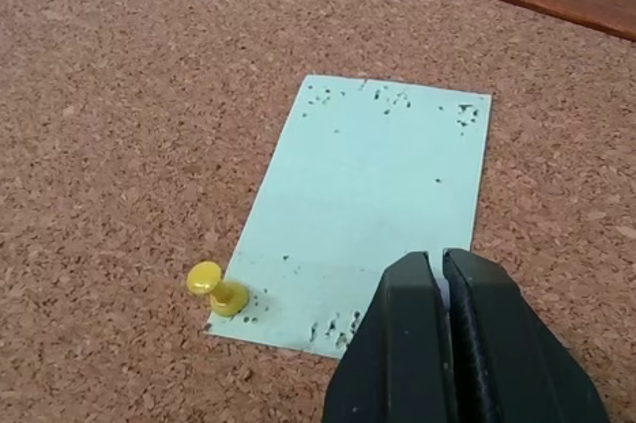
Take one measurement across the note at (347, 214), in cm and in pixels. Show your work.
True size ≈ 5.1 cm
Endpoints: (256, 197), (472, 239)
Size in pixels = √((472 − 256)² + (239 − 197)²) = 220 px
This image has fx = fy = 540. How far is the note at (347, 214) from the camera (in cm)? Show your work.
Distance = focal length × true size ÷ size in pixels = 540 × 5.1 ÷ 220 = 12.5 cm
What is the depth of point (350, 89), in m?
0.146
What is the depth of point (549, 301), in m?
0.111
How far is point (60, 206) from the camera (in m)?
0.128
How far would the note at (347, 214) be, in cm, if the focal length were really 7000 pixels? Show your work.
Distance = focal length × true size ÷ size in pixels = 7000 × 5.1 ÷ 220 = 162.3 cm
